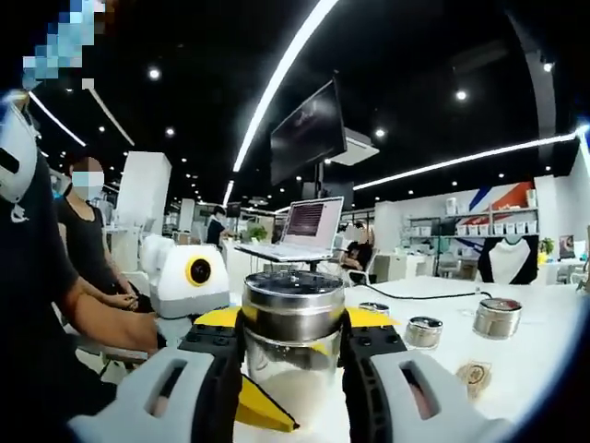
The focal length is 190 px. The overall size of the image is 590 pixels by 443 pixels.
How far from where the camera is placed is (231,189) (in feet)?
19.487

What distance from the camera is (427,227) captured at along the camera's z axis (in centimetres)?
436.0

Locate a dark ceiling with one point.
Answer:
(416, 55)

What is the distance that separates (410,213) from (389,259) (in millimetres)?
2361

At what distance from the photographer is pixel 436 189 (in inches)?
165.88

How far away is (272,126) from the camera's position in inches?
131.94

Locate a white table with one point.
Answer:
[544, 323]

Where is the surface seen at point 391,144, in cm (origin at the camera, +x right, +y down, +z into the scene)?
(193.4, -152.5, 328.8)

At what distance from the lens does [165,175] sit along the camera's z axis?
13.528ft

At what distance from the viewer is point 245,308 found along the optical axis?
0.097m

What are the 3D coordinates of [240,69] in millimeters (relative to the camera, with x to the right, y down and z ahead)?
(-704, -2012, 1932)

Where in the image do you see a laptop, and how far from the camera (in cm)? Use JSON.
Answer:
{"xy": [309, 228], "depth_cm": 86.1}

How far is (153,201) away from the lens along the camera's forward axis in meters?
3.601

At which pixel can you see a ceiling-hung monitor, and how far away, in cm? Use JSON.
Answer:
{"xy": [309, 132], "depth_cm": 79.3}

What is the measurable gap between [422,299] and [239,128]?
3838 mm

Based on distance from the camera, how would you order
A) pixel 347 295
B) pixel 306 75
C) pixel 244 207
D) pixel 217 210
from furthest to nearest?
1. pixel 244 207
2. pixel 217 210
3. pixel 306 75
4. pixel 347 295

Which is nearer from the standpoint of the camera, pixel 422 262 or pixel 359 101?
pixel 359 101

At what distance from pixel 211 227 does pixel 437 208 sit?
544.7 cm

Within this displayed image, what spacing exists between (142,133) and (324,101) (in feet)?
15.342

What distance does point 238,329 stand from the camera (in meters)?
0.088

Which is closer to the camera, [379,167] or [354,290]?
[354,290]
